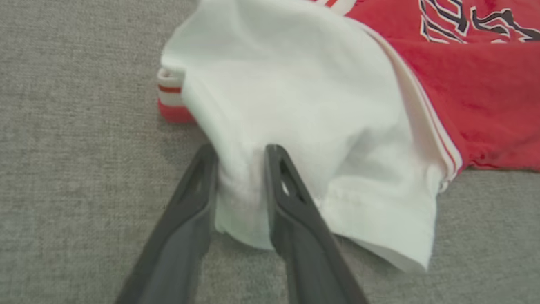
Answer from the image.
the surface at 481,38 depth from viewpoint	23.2 centimeters
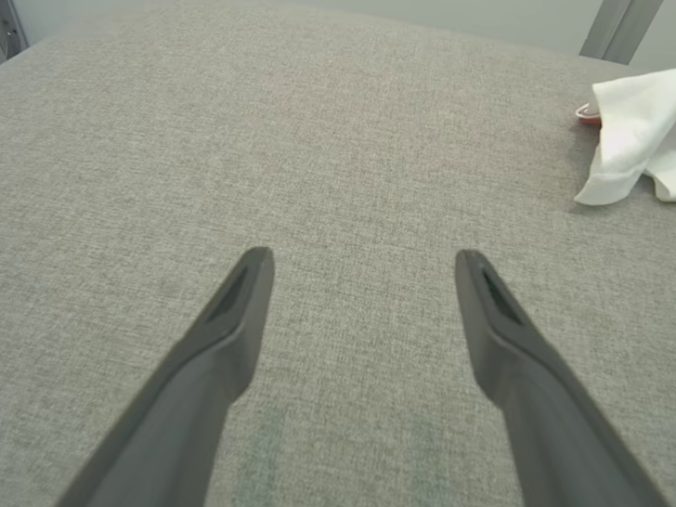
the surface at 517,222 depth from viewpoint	20.6 centimeters
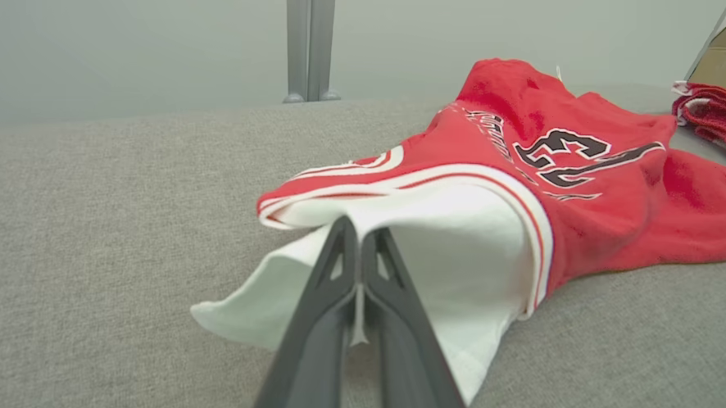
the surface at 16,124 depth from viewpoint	56.9 centimeters
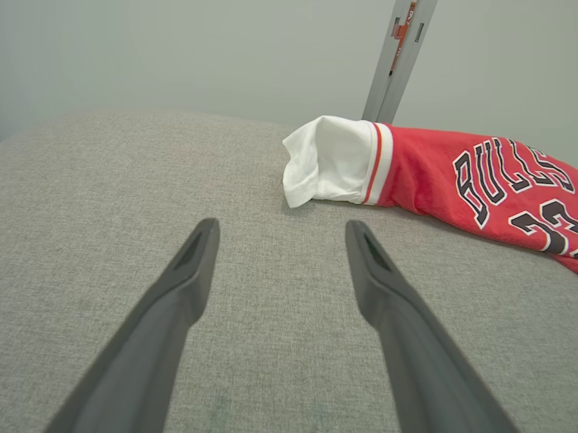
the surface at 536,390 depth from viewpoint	18.7 centimeters
